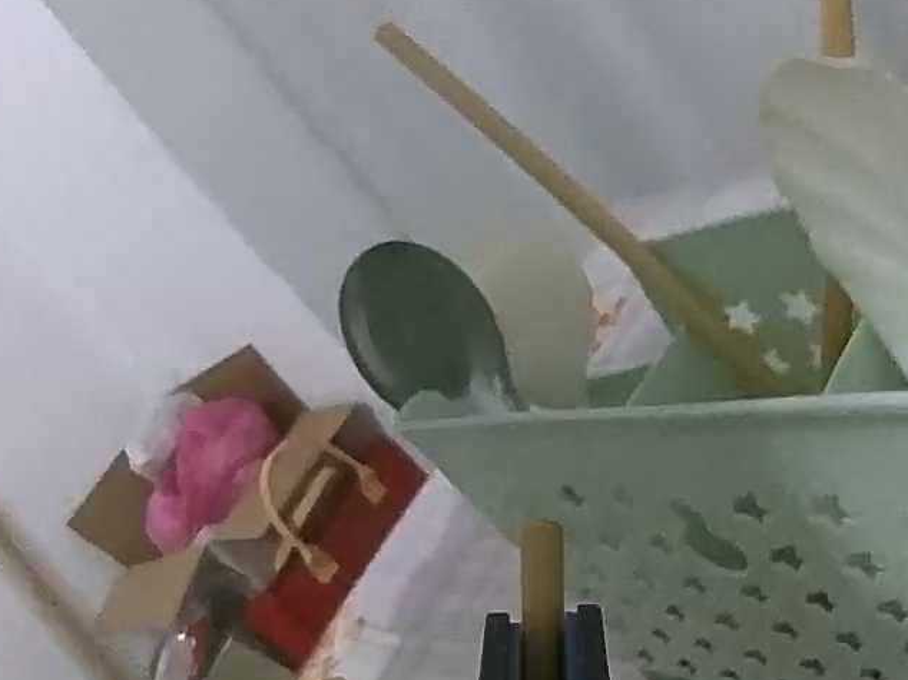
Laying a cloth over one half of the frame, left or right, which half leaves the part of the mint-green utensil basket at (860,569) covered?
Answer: right
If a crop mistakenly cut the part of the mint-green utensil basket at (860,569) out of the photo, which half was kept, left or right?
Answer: left
